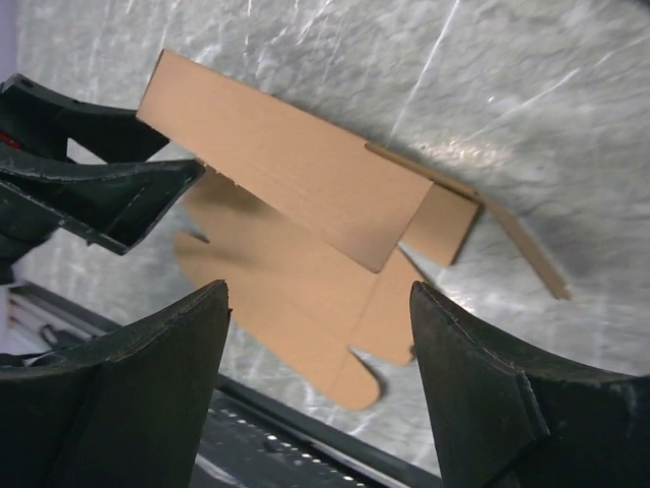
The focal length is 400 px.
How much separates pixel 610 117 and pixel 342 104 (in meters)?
0.17

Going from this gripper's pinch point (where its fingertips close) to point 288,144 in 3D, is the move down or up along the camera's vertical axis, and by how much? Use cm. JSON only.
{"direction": "up", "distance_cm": 6.8}

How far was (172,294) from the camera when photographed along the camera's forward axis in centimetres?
42.7

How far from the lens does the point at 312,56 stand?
1.013 feet

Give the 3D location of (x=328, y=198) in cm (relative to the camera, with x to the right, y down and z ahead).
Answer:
(-0.2, -2.0, 18.8)

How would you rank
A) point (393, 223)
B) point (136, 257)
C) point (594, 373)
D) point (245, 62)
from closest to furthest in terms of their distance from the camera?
point (594, 373)
point (393, 223)
point (245, 62)
point (136, 257)

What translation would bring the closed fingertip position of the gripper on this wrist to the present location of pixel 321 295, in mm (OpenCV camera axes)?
(-3, 24, 168)

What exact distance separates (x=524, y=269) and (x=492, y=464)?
0.600 feet

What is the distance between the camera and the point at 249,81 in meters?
0.35

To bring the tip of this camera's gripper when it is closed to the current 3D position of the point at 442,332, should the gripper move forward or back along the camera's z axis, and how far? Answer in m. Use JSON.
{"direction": "back", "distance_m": 0.042}

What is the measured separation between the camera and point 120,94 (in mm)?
461

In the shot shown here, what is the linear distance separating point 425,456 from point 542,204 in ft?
0.61

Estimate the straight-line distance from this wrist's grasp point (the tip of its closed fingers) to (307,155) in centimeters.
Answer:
8.0

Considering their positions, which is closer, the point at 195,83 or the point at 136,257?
the point at 195,83

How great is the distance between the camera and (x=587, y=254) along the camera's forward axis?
217mm

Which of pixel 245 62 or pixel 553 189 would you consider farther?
pixel 245 62

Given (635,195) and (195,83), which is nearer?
(635,195)

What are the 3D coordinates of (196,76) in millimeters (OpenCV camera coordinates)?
(-85, -102, 247)

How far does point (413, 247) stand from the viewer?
27.1cm

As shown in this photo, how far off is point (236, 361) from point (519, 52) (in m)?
0.33

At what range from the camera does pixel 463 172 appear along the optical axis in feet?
0.82

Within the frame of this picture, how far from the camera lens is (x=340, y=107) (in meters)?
0.30

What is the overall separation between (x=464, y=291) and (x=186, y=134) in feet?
0.66

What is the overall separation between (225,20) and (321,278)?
24.8cm

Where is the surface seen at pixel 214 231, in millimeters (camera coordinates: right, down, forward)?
(-112, -10, 382)

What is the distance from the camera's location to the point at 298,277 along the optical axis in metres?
0.33

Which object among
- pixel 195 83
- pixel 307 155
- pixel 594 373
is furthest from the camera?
pixel 195 83
